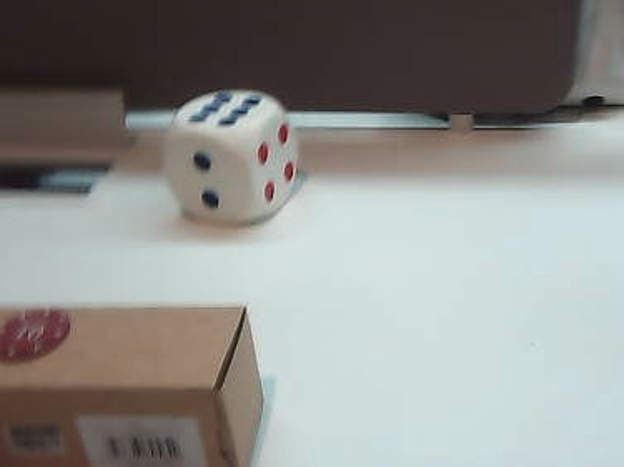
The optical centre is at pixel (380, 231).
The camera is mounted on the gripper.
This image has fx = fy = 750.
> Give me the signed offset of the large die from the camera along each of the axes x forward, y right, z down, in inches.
(22.3, -4.3, -2.2)
